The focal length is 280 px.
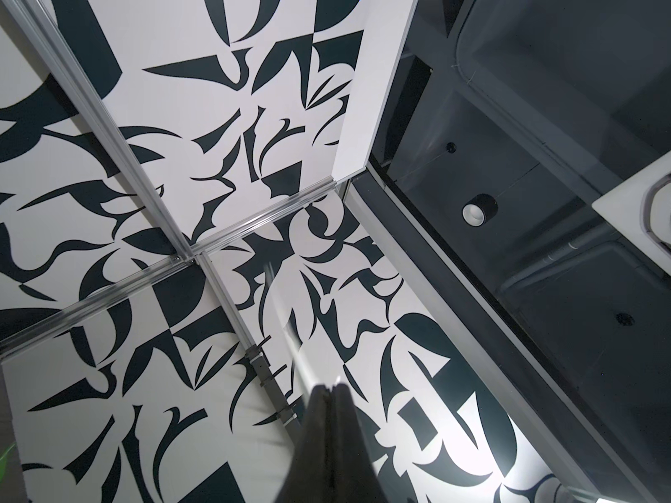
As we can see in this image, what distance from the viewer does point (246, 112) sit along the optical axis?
571 mm

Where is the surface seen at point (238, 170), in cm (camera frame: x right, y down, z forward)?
(-24.2, -19.0, 68.8)

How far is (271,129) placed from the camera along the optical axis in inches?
25.51

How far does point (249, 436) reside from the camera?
2.180 feet

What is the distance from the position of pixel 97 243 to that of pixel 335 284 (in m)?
0.596

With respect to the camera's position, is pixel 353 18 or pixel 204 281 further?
pixel 204 281

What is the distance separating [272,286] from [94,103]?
556 mm

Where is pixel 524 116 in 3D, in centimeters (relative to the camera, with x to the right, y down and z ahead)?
(114.9, -77.2, 173.4)

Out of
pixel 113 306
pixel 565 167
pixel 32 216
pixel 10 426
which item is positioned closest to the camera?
pixel 32 216

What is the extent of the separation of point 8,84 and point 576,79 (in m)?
2.539

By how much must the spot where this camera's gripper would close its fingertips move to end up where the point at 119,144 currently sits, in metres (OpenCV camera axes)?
(-0.350, -0.211, 0.345)

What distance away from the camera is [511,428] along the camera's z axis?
30.12 inches

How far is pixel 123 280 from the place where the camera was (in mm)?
737

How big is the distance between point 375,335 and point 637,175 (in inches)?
51.06

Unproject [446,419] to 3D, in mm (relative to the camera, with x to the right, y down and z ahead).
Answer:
(286, 406, 752)

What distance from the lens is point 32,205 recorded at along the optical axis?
457 mm

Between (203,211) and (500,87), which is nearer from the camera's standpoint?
(203,211)

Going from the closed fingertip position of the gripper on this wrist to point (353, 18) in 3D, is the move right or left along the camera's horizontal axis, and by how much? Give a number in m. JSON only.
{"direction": "right", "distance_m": 0.039}

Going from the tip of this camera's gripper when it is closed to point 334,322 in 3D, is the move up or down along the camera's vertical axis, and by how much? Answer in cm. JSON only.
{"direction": "down", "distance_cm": 14.3}

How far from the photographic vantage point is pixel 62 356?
2.190 ft

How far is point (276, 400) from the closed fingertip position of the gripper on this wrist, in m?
0.667

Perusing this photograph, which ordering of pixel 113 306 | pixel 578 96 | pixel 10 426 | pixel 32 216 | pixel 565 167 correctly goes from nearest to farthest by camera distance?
1. pixel 32 216
2. pixel 10 426
3. pixel 113 306
4. pixel 565 167
5. pixel 578 96

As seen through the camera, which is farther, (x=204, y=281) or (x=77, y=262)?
(x=204, y=281)

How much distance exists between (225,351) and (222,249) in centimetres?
28.3

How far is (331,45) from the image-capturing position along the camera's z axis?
1.874ft

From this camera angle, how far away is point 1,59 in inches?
12.32

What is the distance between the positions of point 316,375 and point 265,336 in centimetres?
16.7
